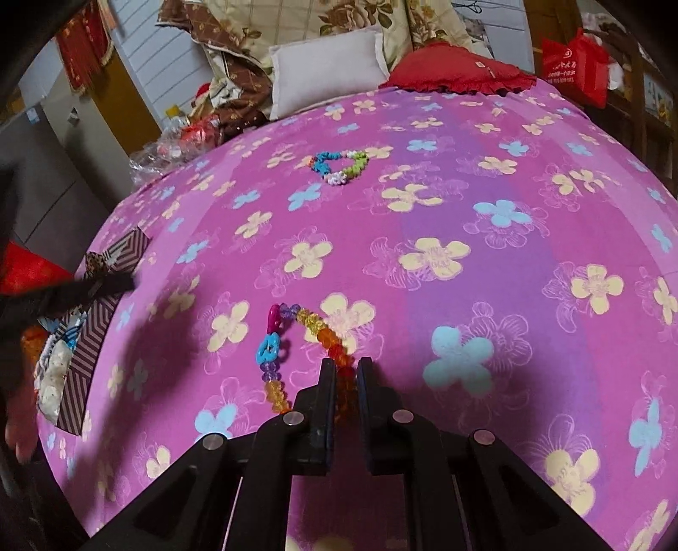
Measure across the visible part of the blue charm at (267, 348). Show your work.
True size ≈ 1.7 cm
Endpoints: (265, 361), (271, 333)
Apparent size = √((271 - 265)² + (361 - 333)²) = 29 px
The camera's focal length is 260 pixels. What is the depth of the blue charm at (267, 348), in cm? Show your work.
Depth = focal length × true size / apparent size = 260 × 1.7 / 29 = 15.2 cm
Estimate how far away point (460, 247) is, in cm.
15.5
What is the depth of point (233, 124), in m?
0.69
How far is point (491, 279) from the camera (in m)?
0.14
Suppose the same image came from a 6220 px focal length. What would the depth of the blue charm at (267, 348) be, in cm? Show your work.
Depth = focal length × true size / apparent size = 6220 × 1.7 / 29 = 364.6 cm
